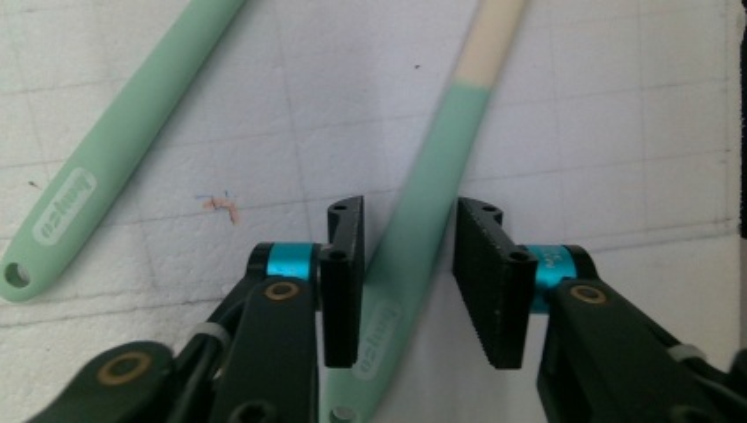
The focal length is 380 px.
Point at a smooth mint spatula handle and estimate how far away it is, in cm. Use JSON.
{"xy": [414, 256], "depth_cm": 10.7}
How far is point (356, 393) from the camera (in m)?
0.096
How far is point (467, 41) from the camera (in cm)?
10.2
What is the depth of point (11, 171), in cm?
10.7
